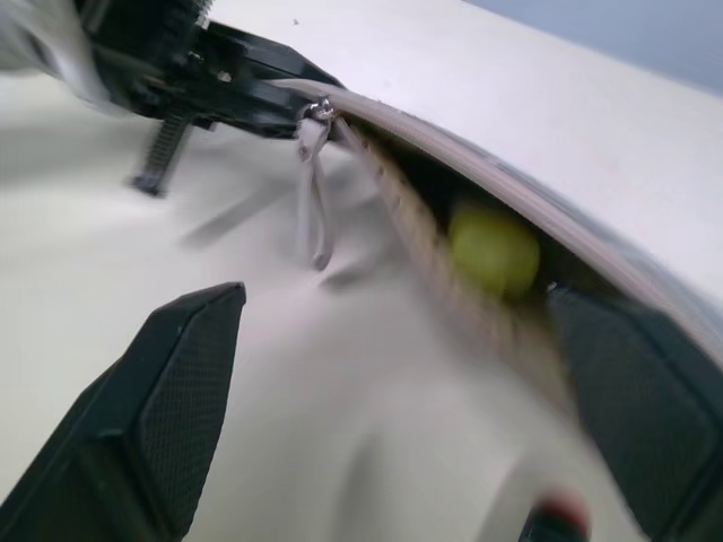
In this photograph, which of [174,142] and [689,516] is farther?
[174,142]

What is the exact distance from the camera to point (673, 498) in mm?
64

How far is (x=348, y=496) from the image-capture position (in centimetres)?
15.8

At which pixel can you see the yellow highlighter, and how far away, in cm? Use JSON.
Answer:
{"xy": [490, 250], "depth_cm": 16.2}

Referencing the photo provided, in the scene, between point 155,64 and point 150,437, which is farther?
point 155,64

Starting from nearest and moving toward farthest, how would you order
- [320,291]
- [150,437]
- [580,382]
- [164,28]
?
1. [150,437]
2. [580,382]
3. [164,28]
4. [320,291]

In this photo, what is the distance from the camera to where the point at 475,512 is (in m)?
0.16

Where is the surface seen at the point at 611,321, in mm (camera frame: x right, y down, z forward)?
(45, 9, 78)

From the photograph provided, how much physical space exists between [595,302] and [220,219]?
19.1 centimetres

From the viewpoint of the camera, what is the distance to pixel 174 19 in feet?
0.52

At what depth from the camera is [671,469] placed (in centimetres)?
6.4

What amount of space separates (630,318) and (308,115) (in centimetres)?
12.8

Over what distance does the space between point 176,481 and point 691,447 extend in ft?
0.24

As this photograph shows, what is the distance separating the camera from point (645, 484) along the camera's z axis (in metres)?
0.07

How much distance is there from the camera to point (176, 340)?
0.225 feet

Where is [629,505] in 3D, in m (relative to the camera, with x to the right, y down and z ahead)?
(0.045, 0.039, 0.072)

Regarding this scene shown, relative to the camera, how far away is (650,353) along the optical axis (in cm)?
6.8

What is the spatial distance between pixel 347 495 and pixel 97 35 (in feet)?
0.59
